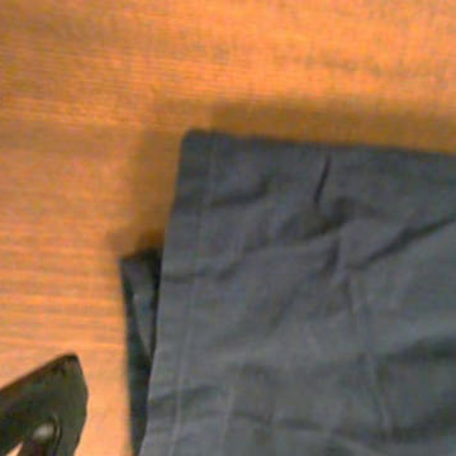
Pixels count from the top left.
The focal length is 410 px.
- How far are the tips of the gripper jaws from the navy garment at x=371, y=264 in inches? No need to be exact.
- Right now, the navy garment at x=371, y=264 is 5in from the gripper tips.
